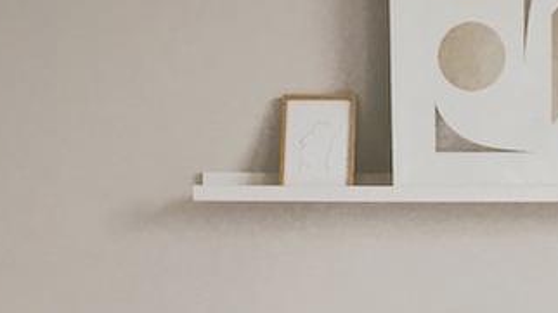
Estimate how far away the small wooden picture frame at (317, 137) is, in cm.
314.6
